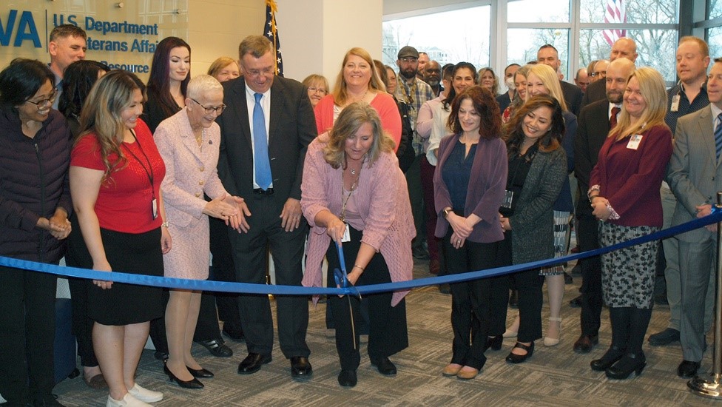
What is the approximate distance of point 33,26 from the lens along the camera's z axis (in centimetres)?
674

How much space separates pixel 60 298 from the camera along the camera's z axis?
162 inches

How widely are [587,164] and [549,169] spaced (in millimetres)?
633

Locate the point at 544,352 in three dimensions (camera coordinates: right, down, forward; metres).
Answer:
(1.13, 0.91, 4.68)

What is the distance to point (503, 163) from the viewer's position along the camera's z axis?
4.15 metres

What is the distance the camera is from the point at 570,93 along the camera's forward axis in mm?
6480

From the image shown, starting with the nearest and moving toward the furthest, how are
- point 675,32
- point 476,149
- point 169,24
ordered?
point 476,149
point 169,24
point 675,32

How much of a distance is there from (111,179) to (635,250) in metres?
2.76

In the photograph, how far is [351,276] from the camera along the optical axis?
12.6 feet

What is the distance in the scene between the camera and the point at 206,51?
27.9 feet

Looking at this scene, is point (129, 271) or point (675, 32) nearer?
point (129, 271)

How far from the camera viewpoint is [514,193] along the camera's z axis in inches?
178

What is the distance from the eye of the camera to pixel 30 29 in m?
6.72

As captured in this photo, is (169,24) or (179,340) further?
(169,24)

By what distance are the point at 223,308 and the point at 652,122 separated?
2897 millimetres

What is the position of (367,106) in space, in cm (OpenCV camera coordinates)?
(3, -50, 393)

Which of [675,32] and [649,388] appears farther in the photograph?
[675,32]

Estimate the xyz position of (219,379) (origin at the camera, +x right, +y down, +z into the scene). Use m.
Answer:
(-0.78, 0.97, 4.18)

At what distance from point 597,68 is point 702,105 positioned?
2.13 meters

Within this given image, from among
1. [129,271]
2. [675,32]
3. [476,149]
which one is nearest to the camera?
[129,271]

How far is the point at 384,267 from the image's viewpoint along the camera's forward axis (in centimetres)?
417

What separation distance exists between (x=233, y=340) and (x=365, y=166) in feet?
5.50

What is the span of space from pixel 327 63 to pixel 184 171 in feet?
11.2
